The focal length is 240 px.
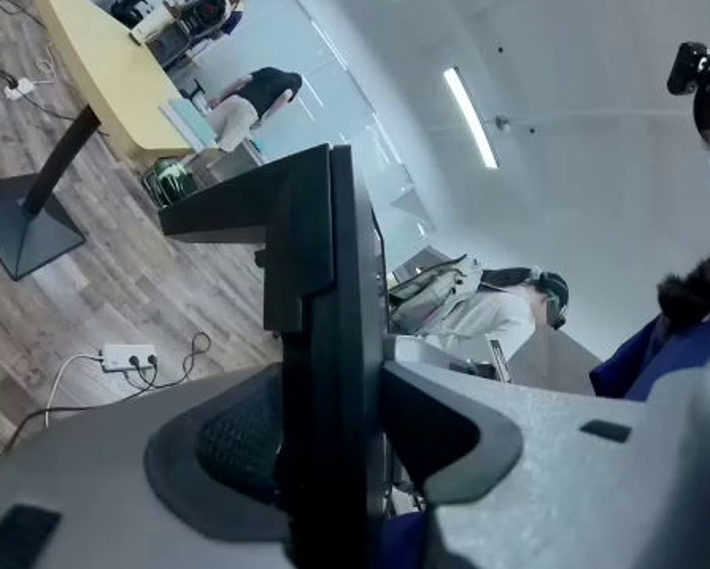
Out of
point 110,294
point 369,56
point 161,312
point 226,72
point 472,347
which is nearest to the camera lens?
point 472,347

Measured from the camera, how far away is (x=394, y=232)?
387.7cm

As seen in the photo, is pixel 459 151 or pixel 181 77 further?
pixel 459 151

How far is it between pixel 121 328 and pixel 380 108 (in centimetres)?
372.4

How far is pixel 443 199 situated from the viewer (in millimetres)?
3781

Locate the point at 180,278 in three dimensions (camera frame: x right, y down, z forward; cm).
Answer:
(-104.9, -0.6, 123.7)

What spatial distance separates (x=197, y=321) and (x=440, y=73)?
158.99 inches

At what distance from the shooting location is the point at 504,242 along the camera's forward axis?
10.893 feet

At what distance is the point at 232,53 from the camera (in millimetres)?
2008

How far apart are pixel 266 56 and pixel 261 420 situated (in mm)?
3815

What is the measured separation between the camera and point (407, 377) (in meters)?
0.097

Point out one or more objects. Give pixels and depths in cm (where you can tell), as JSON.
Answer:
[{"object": "table", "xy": [110, 85]}, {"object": "telephone", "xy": [331, 356], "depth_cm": 9.5}]

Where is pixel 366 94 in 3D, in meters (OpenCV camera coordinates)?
(0.218, -2.644, 2.753)

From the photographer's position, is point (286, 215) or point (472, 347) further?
point (472, 347)

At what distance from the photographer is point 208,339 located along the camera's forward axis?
4.077 ft

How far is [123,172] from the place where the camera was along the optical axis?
104.2 centimetres

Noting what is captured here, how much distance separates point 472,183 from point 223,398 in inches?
169.79

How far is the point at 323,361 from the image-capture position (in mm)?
95
